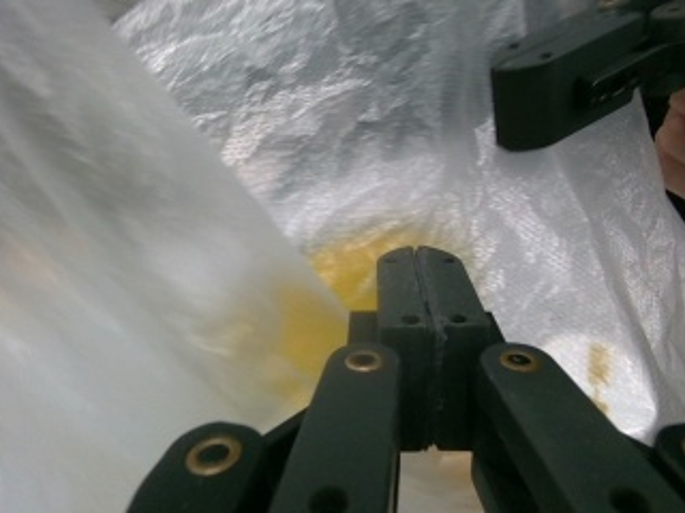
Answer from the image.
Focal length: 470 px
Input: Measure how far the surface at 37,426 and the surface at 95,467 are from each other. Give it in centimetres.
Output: 3.7 centimetres
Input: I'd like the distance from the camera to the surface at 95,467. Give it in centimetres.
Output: 23.2 centimetres
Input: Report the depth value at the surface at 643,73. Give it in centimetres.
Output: 11.2 centimetres
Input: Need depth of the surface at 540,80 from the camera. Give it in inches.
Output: 4.3 inches
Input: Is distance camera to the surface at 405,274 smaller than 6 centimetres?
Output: No
